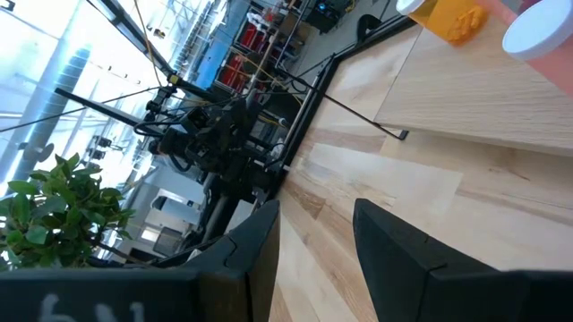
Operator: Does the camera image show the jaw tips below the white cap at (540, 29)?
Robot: yes
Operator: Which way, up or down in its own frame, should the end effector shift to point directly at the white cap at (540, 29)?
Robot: up
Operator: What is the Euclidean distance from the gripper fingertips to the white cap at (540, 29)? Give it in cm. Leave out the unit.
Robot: 12.0
